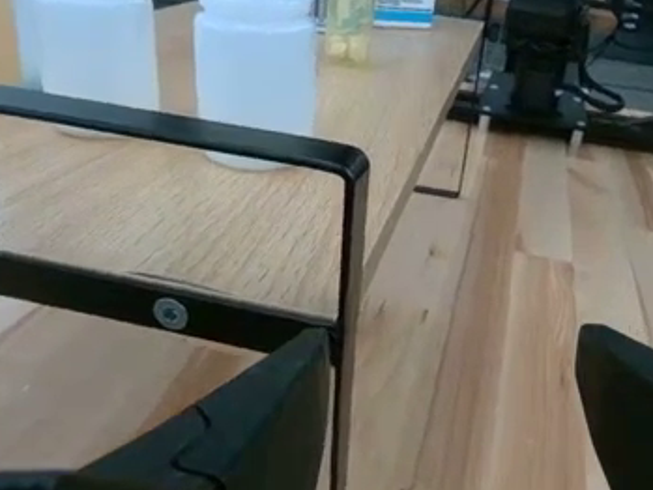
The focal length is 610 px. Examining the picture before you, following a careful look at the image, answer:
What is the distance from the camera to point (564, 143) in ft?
2.21

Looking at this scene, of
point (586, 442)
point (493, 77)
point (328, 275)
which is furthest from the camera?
point (493, 77)

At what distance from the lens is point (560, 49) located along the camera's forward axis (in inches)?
25.53

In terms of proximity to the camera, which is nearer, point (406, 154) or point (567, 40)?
point (406, 154)

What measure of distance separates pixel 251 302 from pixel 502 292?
30.4cm

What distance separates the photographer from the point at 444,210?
0.50 m

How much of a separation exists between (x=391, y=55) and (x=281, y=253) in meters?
0.21

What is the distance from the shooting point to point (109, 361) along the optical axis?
1.071 feet

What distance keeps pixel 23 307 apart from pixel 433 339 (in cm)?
23.5

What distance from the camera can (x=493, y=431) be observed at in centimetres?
28.9

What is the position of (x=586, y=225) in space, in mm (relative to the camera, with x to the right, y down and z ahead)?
(220, -17, 491)

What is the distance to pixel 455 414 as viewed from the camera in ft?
0.98

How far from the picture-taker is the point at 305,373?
88 millimetres

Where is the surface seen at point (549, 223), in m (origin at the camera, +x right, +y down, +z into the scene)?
(0.187, -0.018, 0.491)

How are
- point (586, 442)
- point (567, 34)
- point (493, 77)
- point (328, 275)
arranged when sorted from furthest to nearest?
point (493, 77) → point (567, 34) → point (586, 442) → point (328, 275)

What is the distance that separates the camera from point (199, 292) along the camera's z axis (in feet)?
0.42

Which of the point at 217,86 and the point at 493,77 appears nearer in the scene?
the point at 217,86

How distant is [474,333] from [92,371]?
0.687 ft

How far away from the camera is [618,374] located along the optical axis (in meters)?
0.08

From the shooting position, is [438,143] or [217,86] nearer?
[217,86]

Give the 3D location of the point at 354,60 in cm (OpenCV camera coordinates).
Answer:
(1.5, -9.2, 30.5)

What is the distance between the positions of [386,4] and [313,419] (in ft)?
1.14

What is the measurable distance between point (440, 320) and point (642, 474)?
291 mm
